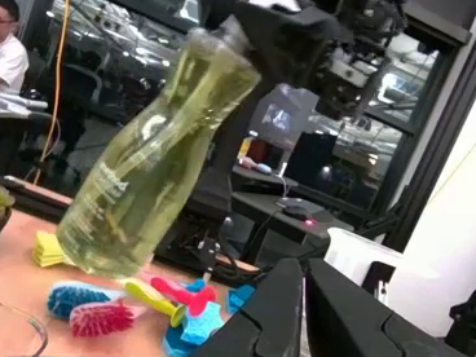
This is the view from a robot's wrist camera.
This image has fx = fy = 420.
[request] The carried pump bottle at <146, 159>, left of the hand or right of it?
[reply] left
[request] With 9 centimetres more along my pointing direction, would I still be short of the carried pump bottle at <146, 159>?
[reply] yes
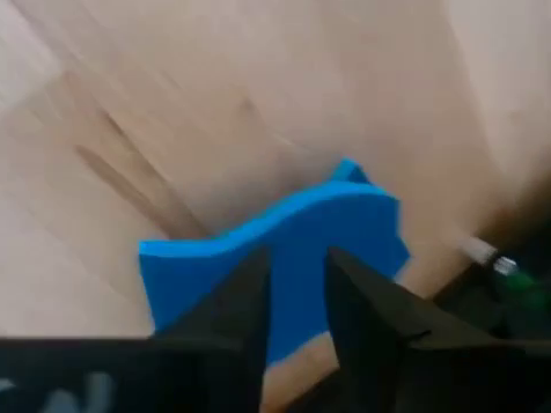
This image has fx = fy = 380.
[request] The loose blue sponge at <198, 280>, left of the hand or right of it?
[reply] left
